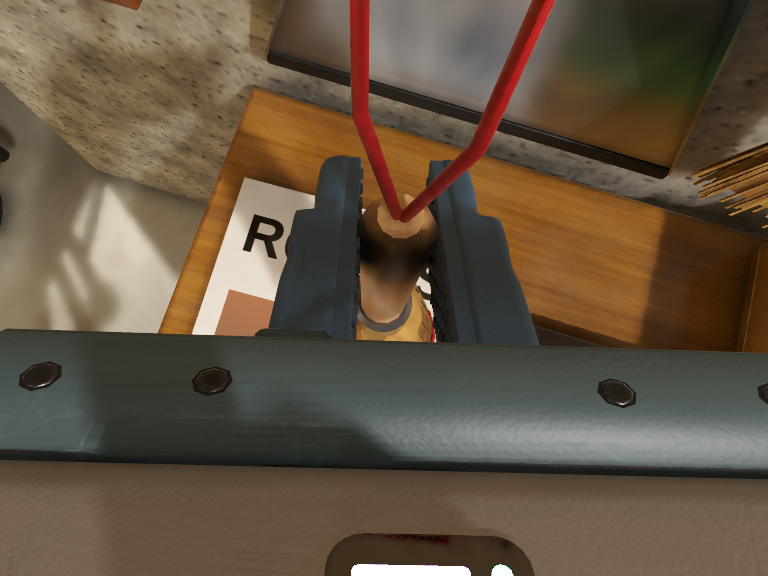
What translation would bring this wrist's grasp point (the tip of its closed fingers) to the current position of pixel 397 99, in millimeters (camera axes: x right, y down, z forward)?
(9, -130, 323)

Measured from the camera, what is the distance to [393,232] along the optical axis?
121 mm

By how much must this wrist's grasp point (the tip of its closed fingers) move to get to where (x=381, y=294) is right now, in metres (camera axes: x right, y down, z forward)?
(-0.003, 0.029, -0.001)

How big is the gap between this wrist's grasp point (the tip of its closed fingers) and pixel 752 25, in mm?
319

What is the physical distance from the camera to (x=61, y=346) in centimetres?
7.5

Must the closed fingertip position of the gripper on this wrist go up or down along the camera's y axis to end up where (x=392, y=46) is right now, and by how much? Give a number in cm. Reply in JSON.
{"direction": "up", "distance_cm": 14.9}

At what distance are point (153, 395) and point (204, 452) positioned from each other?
0.011 m

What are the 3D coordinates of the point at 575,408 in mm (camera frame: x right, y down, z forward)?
(23, 15, 71)

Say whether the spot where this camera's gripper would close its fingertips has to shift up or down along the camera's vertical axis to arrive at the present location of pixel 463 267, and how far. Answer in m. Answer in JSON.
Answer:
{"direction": "down", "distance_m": 0.023}

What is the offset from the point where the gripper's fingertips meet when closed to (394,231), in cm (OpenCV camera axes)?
(0.0, 1.5, -4.1)

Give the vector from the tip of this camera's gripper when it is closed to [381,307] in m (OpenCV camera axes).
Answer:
(-0.003, 0.033, 0.019)

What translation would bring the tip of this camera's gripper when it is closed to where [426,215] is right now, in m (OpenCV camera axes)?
(0.006, 0.012, -0.038)

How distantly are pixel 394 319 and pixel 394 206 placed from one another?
0.334 ft

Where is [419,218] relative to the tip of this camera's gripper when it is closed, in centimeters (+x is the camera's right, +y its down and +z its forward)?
(0.5, 1.2, -4.0)

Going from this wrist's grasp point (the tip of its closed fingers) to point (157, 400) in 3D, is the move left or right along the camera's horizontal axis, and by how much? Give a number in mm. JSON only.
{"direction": "left", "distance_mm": 29}

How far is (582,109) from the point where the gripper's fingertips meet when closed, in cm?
32.1

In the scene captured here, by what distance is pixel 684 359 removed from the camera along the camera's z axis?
7.9cm

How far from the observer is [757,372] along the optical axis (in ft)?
0.255

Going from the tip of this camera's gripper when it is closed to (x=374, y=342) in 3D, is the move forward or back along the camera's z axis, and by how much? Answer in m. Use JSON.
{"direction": "back", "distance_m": 0.083}
